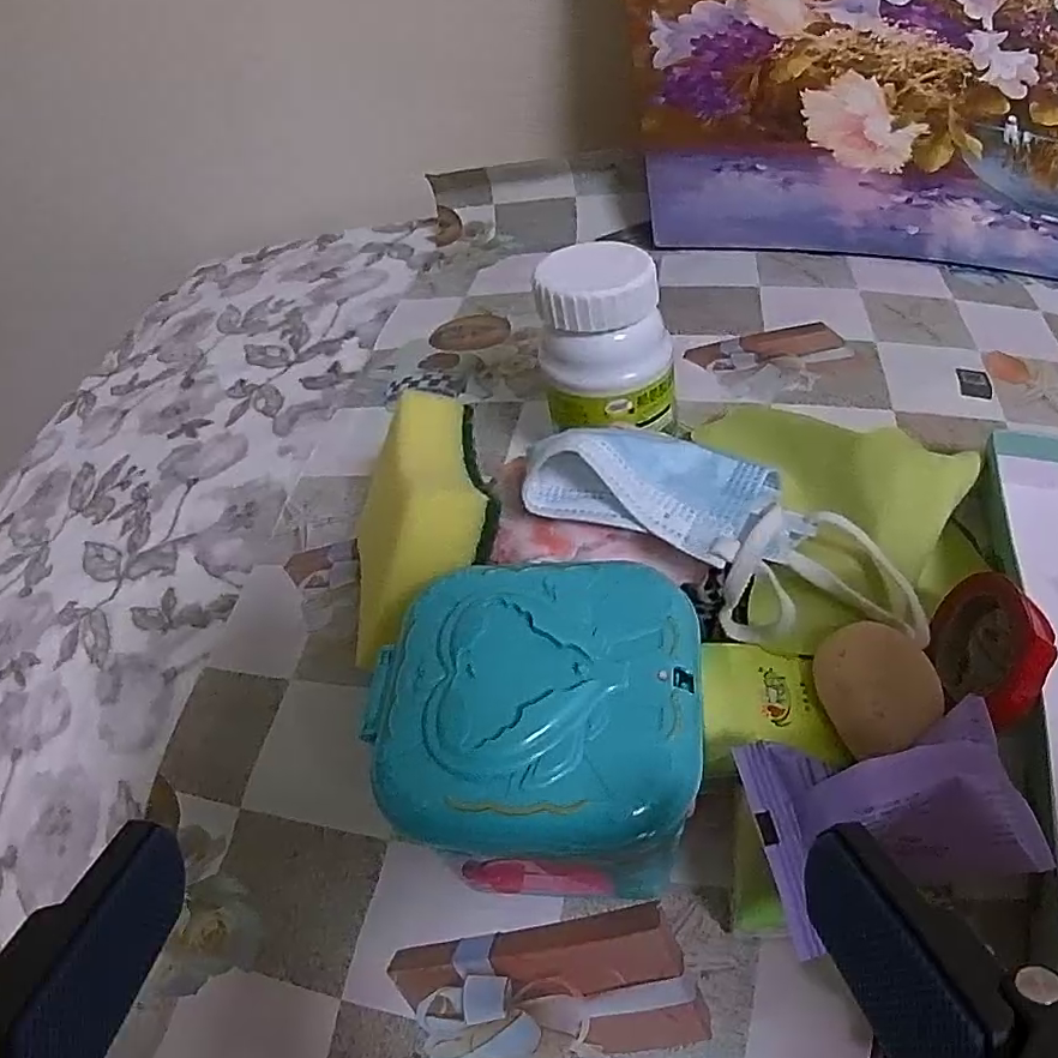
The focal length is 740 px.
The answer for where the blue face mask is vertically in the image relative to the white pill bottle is down.
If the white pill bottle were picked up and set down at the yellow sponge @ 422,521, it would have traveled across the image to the left.
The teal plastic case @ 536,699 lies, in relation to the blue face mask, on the left side of it in the image.
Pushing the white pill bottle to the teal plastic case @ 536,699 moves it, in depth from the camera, closer
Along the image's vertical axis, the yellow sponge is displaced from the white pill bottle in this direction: down.
